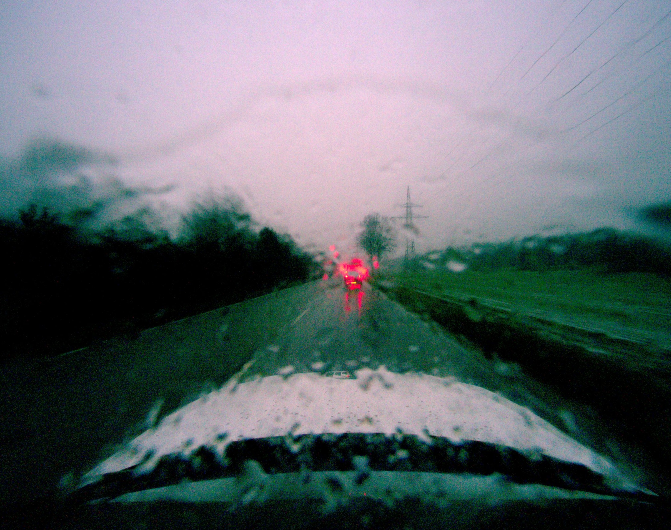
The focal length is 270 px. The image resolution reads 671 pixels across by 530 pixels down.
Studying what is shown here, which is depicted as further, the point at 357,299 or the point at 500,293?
the point at 500,293

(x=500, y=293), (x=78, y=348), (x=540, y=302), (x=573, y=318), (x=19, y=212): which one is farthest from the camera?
(x=500, y=293)

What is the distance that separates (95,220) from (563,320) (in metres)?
24.4

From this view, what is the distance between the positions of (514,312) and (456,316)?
1136 centimetres

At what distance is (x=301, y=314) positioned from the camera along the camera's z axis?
928 centimetres

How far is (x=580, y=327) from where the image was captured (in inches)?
529

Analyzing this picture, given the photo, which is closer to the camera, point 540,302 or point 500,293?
point 540,302

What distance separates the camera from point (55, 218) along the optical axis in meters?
10.2

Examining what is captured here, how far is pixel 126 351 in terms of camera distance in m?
5.49

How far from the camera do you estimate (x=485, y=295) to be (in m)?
29.0

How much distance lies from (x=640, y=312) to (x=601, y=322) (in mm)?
5137

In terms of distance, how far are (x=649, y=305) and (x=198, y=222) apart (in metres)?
36.4

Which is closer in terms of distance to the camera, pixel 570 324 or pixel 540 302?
pixel 570 324

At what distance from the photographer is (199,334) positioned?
676 centimetres

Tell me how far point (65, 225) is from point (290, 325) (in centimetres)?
1001

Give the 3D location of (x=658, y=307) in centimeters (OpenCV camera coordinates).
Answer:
(2317, 303, 1855)

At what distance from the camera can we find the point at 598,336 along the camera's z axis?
10.6 meters

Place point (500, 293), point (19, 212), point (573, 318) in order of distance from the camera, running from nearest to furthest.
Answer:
point (19, 212) < point (573, 318) < point (500, 293)

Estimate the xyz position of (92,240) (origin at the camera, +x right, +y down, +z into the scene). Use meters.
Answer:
(-10.04, -1.00, 11.53)

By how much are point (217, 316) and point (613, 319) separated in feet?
68.4

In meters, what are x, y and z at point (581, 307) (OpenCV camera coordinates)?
(18.33, 3.10, 19.42)

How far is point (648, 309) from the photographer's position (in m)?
17.9

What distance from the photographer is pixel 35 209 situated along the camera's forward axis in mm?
9724
